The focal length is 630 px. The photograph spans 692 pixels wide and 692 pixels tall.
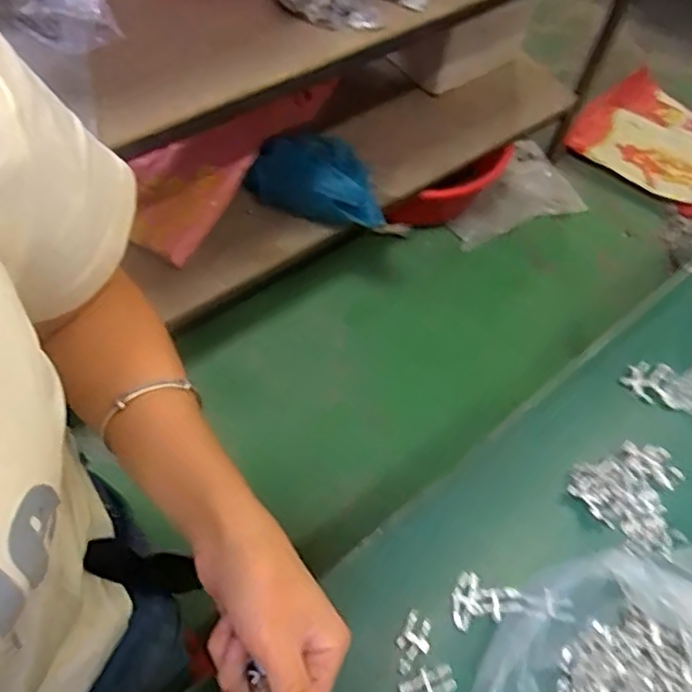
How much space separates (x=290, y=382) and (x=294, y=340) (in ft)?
0.338

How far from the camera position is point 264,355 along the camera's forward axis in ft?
4.398

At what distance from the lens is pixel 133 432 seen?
35.8 cm

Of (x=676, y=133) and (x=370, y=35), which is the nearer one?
(x=370, y=35)

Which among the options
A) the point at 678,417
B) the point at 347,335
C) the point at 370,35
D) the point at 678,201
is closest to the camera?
the point at 678,417

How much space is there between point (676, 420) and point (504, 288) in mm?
1055

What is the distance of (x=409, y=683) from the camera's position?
36.7 cm

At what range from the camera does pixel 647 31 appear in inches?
78.05

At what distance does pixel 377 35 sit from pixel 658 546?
791 millimetres

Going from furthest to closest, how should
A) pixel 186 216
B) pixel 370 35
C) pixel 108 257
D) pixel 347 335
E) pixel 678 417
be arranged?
pixel 347 335 → pixel 186 216 → pixel 370 35 → pixel 678 417 → pixel 108 257

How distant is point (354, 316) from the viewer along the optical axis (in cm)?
142.1

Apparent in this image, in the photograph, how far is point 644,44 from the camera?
198.9 centimetres

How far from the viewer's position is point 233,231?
118.5 centimetres

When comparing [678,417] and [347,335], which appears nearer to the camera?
[678,417]

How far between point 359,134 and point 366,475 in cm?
70.7

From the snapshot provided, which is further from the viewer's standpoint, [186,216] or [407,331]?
[407,331]

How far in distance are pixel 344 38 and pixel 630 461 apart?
0.737 metres

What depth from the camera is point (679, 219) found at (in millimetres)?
1574

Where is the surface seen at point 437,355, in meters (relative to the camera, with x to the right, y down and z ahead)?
(0.205, 0.021, 1.405)

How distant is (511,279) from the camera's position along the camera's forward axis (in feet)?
5.004

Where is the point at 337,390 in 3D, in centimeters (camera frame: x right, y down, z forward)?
(-1.8, 9.4, 132.7)

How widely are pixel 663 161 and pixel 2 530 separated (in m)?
1.806

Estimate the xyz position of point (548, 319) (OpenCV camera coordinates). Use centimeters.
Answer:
(47.4, -6.2, 146.7)
